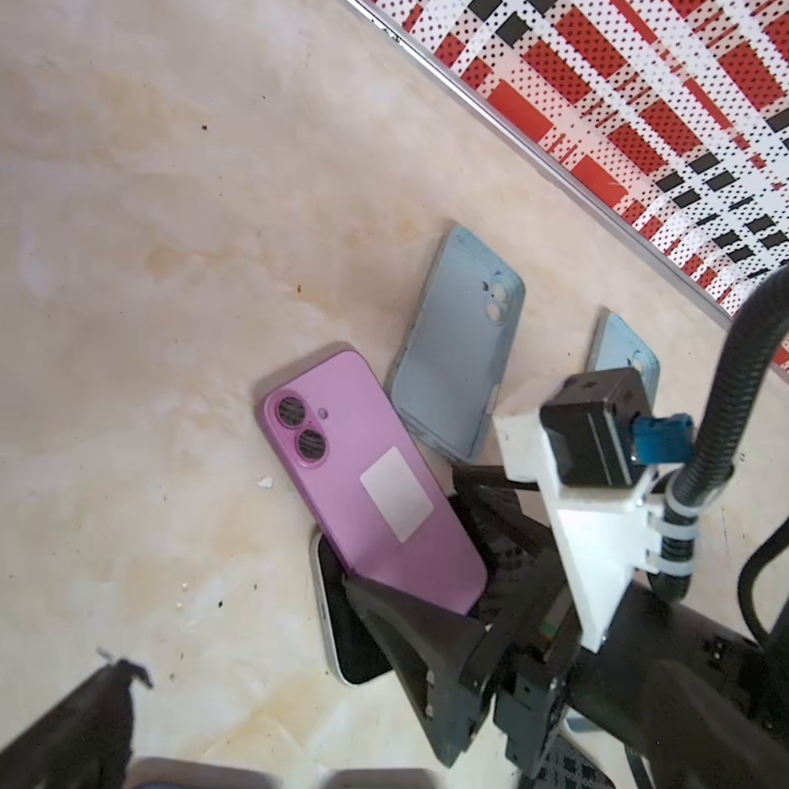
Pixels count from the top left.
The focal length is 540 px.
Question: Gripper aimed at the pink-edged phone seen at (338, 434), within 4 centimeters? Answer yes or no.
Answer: No

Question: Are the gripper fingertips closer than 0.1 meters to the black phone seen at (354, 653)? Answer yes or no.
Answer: No

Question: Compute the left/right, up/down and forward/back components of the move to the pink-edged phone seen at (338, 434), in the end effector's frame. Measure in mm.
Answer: Left 24 millimeters, down 56 millimeters, forward 178 millimeters

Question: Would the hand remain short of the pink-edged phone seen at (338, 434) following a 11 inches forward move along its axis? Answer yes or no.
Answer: No

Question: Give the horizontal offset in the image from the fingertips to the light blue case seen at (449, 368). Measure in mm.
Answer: Right 43 millimeters

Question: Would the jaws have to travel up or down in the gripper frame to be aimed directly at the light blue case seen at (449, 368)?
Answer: Down

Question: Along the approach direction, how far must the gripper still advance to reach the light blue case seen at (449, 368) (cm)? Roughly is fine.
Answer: 25 centimeters

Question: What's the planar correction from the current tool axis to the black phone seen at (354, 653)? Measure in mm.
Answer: Left 15 millimeters, down 132 millimeters

